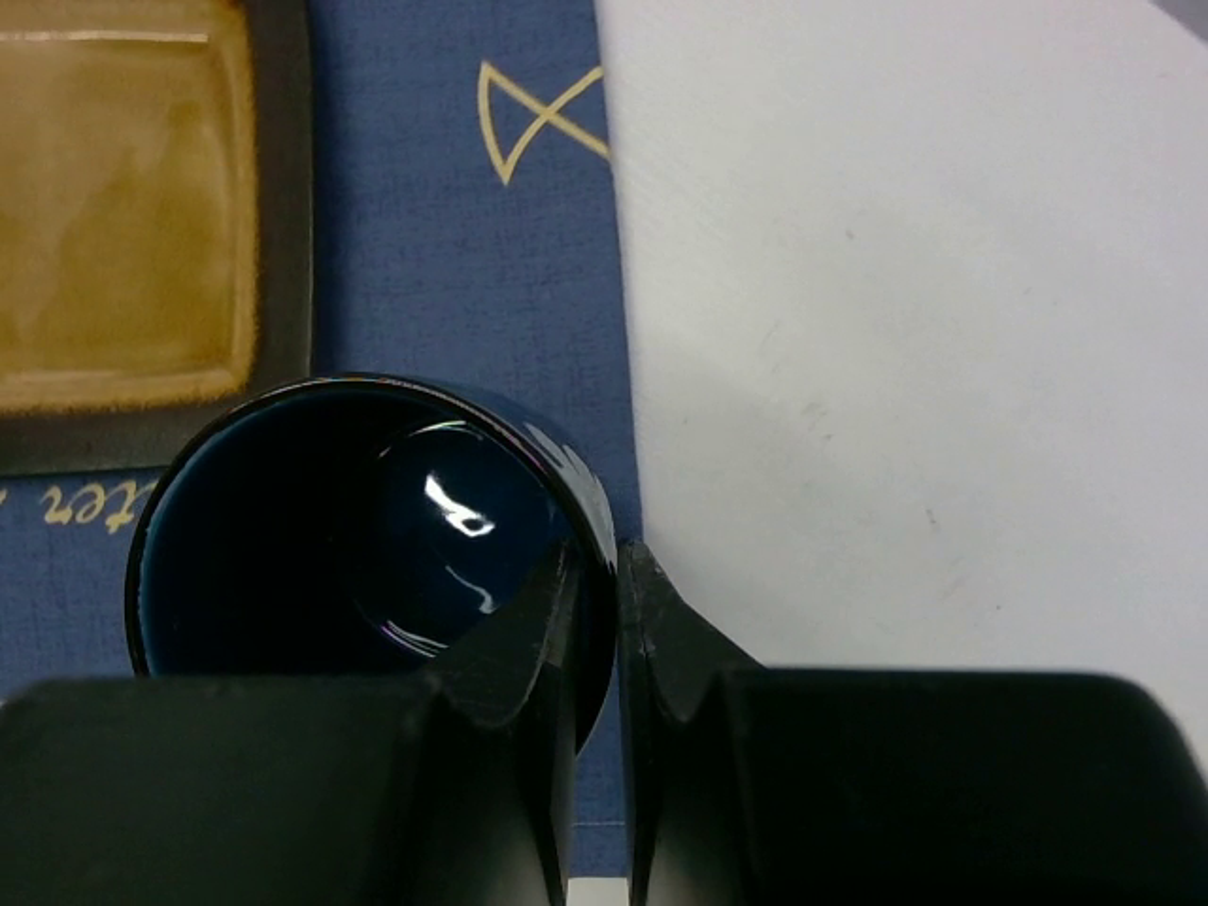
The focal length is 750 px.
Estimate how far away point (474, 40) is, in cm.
29.0
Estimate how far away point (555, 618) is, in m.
0.10
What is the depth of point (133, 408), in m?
0.27
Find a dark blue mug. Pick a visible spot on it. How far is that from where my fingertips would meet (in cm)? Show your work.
Where the fingertips would meet: at (597, 554), depth ≈ 14.9 cm
Dark blue mug: at (350, 520), depth ≈ 18.9 cm
Ahead = object depth − fingertip depth = 18.9 − 14.9 = 4.0 cm
Right of the fingertips ≈ -6.3 cm
Down from the fingertips ≈ -0.3 cm
Straight-line distance = √(ahead² + right² + down²) = √(4.0² + (-6.3)² + (-0.3)²) = 7.5 cm
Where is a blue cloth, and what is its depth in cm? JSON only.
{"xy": [472, 263], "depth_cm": 28.8}
